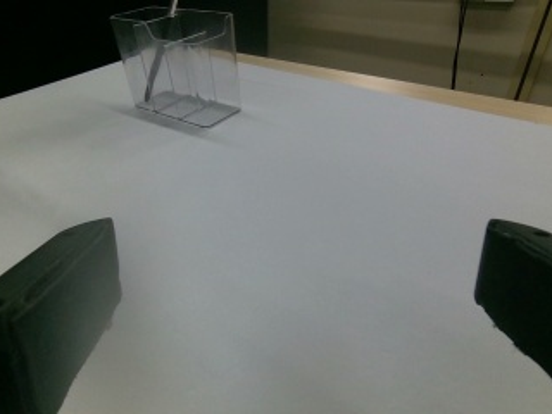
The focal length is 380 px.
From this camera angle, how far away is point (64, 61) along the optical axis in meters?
0.794

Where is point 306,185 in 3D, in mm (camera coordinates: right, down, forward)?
(23, -17, 297)

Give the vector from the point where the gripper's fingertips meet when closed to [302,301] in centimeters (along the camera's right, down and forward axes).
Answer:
(1.0, 4.6, 9.6)

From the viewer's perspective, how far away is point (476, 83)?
1337mm

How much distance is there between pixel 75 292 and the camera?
0.068 m

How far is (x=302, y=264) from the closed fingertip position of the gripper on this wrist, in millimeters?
121

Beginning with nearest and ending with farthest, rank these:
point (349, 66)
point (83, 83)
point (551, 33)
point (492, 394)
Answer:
1. point (492, 394)
2. point (83, 83)
3. point (551, 33)
4. point (349, 66)

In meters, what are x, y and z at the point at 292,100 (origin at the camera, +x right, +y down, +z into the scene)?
(0.019, -0.122, 0.433)

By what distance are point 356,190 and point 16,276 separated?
25.0 centimetres

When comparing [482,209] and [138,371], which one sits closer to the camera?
[138,371]

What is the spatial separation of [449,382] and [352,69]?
5.066ft

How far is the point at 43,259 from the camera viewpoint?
6.8 centimetres

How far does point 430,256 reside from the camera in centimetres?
23.0

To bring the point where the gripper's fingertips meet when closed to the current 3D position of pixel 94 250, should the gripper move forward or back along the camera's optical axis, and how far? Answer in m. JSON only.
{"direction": "back", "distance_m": 0.037}

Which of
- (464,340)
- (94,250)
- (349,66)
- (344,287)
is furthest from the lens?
(349,66)

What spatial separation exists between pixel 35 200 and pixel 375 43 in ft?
4.695

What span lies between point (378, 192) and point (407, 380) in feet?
0.480

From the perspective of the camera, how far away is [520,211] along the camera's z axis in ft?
0.851

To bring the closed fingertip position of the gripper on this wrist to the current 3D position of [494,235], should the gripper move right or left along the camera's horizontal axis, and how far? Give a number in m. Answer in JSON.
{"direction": "right", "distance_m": 0.043}

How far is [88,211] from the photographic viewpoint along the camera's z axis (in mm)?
284

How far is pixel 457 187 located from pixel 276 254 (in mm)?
150

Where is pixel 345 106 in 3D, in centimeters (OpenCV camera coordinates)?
(7.6, -11.1, 41.4)

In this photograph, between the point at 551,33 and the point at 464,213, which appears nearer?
the point at 464,213

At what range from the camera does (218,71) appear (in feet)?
1.221

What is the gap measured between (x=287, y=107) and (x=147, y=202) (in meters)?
0.201

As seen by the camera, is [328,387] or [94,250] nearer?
[94,250]

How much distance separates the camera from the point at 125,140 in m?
0.377
